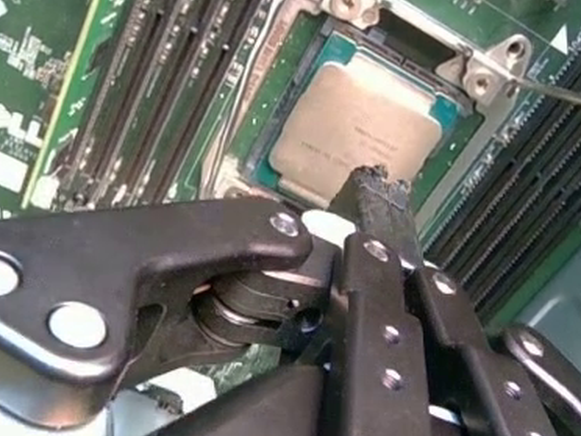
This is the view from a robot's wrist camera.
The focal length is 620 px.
Q: Depth-wise, which is further back, pixel (217, 213) or pixel (317, 8)?
A: The farther one is pixel (317, 8).
Q: Estimate depth: pixel (53, 410).
A: The depth is 6.7 centimeters.
Q: what's the real distance pixel (317, 8) to pixel (71, 83)
A: About 7.0 centimeters.
Q: Given pixel (71, 83) and pixel (267, 89), return the one closer to the camera.
A: I'd say pixel (71, 83).
Q: Pixel (64, 141) is how far from the camera?
A: Approximately 18.5 centimeters.
Q: is pixel (8, 58) further away than 12 centimeters from cam
(yes/no)
A: yes
Q: What distance separates pixel (217, 213) from pixel (267, 89)?
A: Roughly 9.3 centimeters in a straight line.
